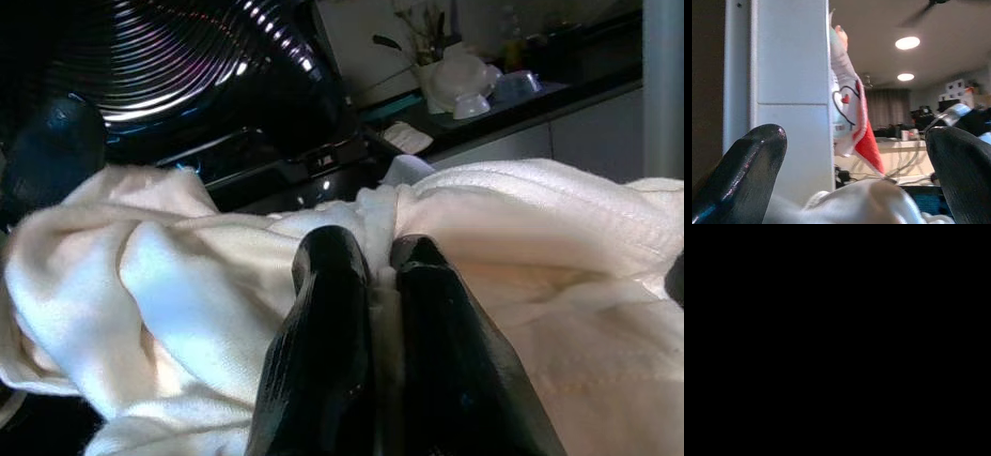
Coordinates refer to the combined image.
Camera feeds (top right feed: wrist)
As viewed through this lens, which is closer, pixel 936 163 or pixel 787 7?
pixel 936 163

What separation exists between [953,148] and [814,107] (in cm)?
36.4

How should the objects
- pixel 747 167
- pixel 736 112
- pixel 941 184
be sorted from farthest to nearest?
pixel 736 112, pixel 941 184, pixel 747 167

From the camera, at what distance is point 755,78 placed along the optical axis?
1.353 feet

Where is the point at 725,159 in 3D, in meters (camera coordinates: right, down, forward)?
(-0.035, 0.014, 0.067)

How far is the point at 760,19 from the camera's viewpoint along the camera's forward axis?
433mm

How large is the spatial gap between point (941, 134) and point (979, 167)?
2.4 cm

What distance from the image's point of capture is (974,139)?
0.260 ft

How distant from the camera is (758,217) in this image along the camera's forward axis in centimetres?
7.5

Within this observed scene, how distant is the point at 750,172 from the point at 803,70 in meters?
0.38

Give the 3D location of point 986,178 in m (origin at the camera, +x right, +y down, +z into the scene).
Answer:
(0.042, 0.019, 0.065)

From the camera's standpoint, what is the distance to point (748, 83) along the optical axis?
41.2 cm

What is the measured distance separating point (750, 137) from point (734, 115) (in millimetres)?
363

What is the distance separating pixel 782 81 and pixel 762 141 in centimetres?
36.3

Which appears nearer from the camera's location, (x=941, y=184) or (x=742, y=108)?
(x=941, y=184)

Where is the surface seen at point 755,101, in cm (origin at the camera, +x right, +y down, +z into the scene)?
(-15.7, -1.8, 41.0)

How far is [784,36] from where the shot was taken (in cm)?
43.4

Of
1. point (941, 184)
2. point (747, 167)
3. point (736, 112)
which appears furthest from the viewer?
point (736, 112)

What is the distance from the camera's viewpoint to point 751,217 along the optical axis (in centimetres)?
7.0

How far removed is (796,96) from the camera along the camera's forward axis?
0.43 metres

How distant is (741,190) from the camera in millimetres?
62
